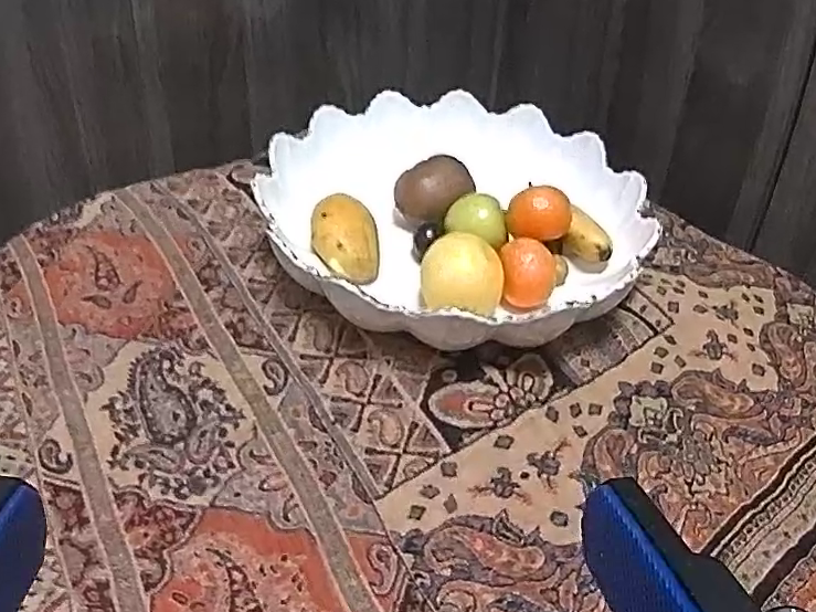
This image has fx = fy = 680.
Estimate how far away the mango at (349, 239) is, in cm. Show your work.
True size ≈ 4.6 cm
Edge pixels: (310, 239), (378, 239)
Size in pixels = 378 - 310 = 68 px
Depth = focal length × true size / size in pixels = 680 × 4.6 / 68 = 46.0 cm
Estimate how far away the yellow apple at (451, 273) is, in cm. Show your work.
True size ≈ 5.3 cm
Edge pixels: (419, 269), (504, 280)
Size in pixels = √((504 - 419)² + (280 - 269)²) = 86 px
Depth = focal length × true size / size in pixels = 680 × 5.3 / 86 = 41.9 cm
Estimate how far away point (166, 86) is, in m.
0.61
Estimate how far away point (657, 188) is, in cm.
63.7
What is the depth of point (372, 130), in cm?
55.8
